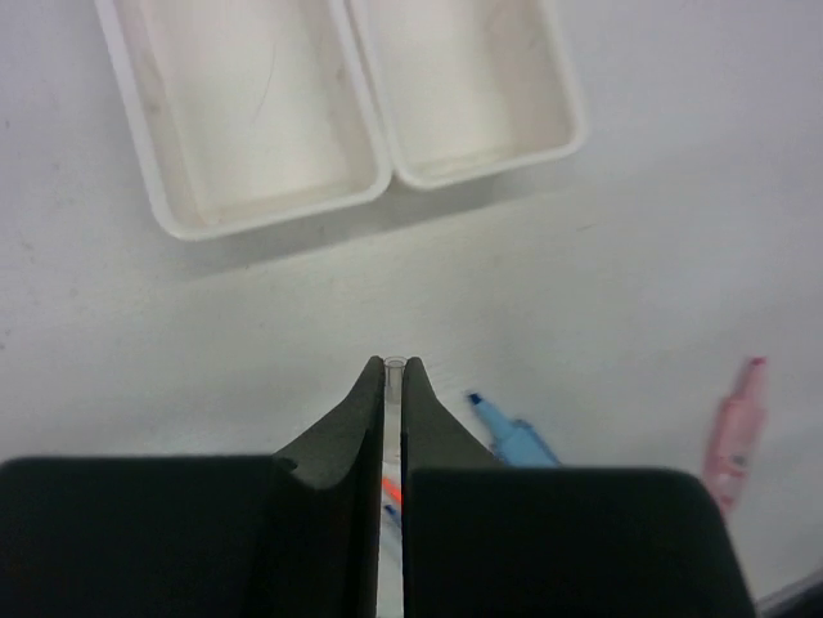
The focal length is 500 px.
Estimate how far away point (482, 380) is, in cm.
30.0
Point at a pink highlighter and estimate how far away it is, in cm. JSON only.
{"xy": [741, 417], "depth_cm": 34.6}
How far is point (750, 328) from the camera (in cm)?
35.2
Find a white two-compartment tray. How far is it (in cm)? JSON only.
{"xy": [250, 108], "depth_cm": 26.7}
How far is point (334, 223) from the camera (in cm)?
28.1
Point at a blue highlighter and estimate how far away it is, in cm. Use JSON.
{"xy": [518, 444], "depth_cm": 29.4}
